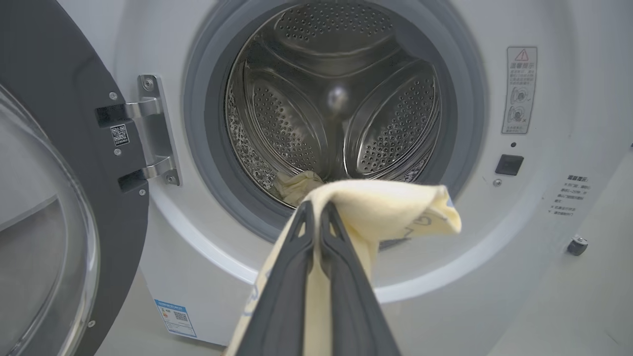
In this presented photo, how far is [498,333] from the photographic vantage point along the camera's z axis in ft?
1.178

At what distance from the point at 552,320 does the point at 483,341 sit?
1.397 feet

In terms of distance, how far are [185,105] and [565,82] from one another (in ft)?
1.187

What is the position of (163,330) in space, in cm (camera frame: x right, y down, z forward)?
(-33.3, 34.4, 51.0)

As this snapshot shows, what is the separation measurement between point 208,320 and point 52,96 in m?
0.415

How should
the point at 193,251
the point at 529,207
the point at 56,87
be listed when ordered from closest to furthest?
the point at 56,87 → the point at 529,207 → the point at 193,251

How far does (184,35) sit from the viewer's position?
0.225 metres

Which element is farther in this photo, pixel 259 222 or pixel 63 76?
pixel 259 222

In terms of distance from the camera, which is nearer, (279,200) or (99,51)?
(99,51)

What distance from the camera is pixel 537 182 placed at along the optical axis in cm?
24.7

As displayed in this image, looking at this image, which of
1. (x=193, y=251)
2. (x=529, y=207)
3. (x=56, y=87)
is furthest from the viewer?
(x=193, y=251)

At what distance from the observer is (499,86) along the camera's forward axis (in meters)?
0.220

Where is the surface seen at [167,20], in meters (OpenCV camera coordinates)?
(-0.140, -0.142, 0.219)

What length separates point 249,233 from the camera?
0.346 m

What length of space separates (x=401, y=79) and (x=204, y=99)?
43.7cm

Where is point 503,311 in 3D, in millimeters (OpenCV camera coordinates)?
(262, 198, 334)

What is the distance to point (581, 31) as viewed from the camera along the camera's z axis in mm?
180

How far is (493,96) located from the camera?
225 mm

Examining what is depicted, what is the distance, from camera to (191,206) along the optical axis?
331mm

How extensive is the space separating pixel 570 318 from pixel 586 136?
0.704 meters

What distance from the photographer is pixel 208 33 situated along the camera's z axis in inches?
8.74

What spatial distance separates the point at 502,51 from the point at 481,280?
0.271 meters

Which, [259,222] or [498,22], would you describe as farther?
[259,222]
